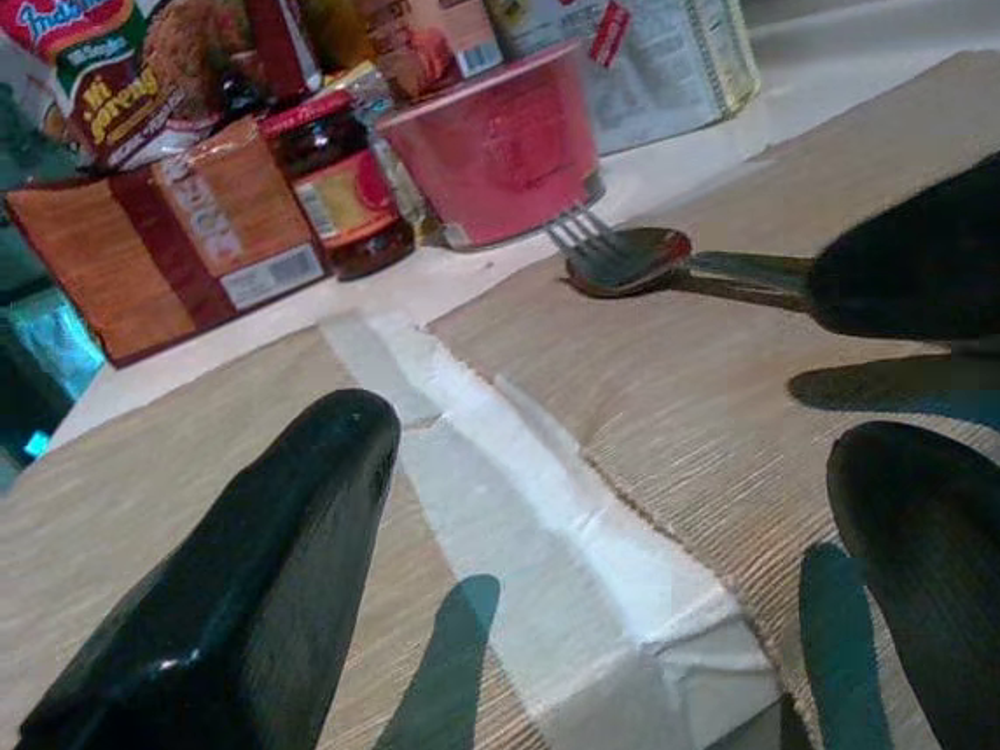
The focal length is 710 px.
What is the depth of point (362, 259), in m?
0.457
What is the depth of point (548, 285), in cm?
30.8
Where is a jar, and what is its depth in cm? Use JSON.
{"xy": [320, 145], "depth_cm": 42.6}
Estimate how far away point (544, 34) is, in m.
0.475
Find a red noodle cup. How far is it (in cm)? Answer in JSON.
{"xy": [499, 152], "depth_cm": 37.5}
